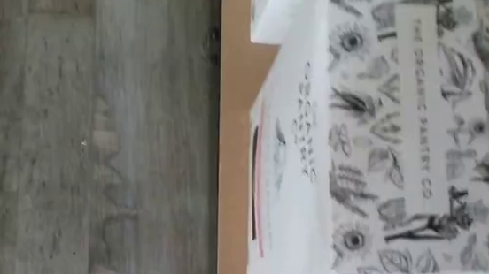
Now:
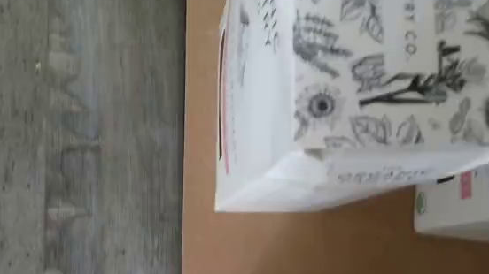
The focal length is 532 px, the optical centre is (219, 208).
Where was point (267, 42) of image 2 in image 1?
[305, 172]
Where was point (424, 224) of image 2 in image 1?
out of view
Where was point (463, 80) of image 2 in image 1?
[470, 219]
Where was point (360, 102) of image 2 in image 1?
[386, 238]
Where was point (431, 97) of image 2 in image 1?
[444, 234]
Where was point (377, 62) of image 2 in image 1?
[399, 204]
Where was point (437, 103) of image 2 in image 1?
[449, 239]
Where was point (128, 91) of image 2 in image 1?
[164, 164]
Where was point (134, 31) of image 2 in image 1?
[169, 110]
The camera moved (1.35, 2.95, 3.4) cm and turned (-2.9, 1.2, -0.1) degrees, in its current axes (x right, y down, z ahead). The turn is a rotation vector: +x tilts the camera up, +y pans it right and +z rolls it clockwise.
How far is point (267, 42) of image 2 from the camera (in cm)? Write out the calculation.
In image 1: (305, 172)
Lens distortion: small
Without the rotation = (305, 172) rotated by (2.9, -1.2, 0.1) degrees = (294, 145)
Parallax in y = 145 - 42 = 103 px
Pixels from centre = 145 - 208 = -63 px
Depth = (focal length * move down - pixels from centre * move ahead) / parallax = (532 * 2.95 - (-63) * 3.4) / 103 = (1569.4 - (-214.2)) / 103 = 1783.6 / 103 = 17.3 cm
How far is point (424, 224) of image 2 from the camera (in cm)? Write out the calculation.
In image 1: out of view, so can't triangulate
Estimated depth: about 31.9 cm
